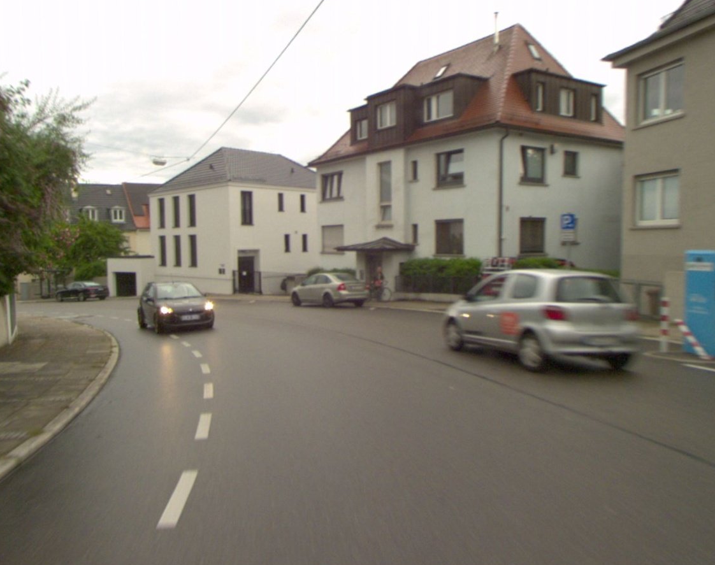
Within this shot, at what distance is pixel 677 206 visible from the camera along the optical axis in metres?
17.0

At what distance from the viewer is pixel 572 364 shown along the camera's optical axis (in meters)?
7.54

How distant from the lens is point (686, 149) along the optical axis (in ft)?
53.5

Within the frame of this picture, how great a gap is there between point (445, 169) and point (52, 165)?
19.3 meters

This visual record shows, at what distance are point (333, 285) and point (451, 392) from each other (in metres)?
17.2

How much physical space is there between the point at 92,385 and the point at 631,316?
7.87m

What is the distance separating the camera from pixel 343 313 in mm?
21213

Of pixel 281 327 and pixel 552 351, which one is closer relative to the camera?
pixel 552 351

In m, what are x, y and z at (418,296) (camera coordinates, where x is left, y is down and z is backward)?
(-2.62, 0.63, -26.33)

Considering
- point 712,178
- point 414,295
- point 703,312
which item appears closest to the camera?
point 703,312

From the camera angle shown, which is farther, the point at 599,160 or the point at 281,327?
the point at 599,160

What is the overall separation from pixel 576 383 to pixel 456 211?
18638 millimetres

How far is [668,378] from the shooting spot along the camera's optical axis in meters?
7.85

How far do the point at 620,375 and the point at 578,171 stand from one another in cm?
2153

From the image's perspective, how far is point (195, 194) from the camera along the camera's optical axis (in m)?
41.0

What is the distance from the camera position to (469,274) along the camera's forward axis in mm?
23901

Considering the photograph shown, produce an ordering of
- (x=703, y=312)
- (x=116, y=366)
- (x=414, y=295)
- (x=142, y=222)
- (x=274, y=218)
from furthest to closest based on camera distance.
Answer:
(x=142, y=222) > (x=274, y=218) > (x=414, y=295) > (x=116, y=366) > (x=703, y=312)

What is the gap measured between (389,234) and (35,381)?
70.0 ft

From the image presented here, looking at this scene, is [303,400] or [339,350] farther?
[339,350]

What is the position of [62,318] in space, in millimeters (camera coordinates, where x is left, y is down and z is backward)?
(13415, 1629, -25350)

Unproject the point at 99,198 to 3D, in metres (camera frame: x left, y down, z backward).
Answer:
(27.76, -8.98, -60.14)

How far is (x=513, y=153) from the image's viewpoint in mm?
24156

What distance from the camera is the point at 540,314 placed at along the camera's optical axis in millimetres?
8264
